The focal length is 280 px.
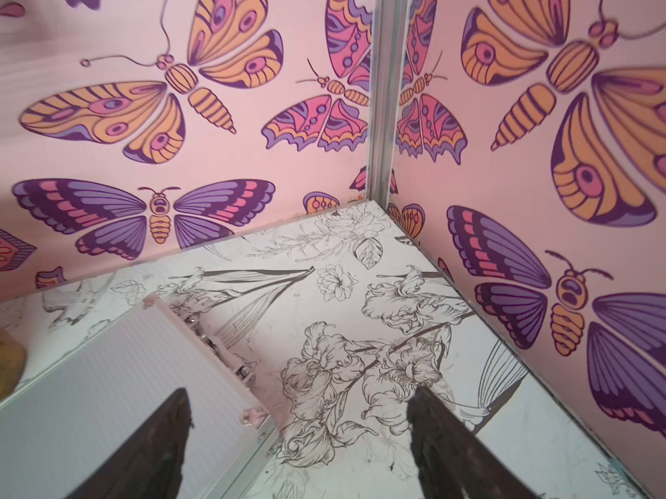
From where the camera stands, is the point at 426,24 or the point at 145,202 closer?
the point at 426,24

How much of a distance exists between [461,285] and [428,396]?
34.4 centimetres

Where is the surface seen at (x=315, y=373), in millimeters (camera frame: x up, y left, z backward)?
(-126, 21, -309)

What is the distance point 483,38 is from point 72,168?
1.767 ft

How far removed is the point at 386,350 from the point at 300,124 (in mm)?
361

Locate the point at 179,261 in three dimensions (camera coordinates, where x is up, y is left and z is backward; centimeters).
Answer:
(-1.9, 25.4, -43.6)

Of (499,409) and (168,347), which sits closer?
(168,347)

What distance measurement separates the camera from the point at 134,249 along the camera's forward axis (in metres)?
0.460

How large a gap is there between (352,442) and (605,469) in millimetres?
203

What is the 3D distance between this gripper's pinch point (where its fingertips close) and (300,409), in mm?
215

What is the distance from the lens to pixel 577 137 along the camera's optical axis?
0.250 m

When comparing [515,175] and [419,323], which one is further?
[419,323]

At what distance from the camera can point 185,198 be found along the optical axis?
45.7 cm

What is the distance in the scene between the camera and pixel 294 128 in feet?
1.564

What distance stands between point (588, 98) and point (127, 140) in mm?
514

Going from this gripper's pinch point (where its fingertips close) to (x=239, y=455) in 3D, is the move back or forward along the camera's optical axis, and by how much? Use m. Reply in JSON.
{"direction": "forward", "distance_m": 0.116}

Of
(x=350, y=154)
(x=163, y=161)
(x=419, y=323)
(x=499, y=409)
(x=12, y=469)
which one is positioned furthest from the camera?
(x=350, y=154)

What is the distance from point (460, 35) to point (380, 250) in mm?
264

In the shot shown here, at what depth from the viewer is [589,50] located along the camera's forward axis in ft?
0.757

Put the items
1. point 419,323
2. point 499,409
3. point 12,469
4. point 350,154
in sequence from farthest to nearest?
point 350,154, point 419,323, point 499,409, point 12,469

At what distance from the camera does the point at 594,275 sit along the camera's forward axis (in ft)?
0.863

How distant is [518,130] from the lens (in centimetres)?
29.1

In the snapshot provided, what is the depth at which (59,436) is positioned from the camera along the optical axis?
0.206 meters

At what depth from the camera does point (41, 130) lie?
1.066ft

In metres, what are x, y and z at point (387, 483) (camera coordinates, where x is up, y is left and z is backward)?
(-0.182, -0.043, -0.245)

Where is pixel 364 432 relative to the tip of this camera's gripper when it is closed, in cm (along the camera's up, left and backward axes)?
(-11.0, -3.9, -17.6)

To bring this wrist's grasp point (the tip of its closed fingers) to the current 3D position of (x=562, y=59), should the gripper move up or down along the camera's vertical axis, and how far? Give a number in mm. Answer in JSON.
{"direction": "up", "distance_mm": 192}
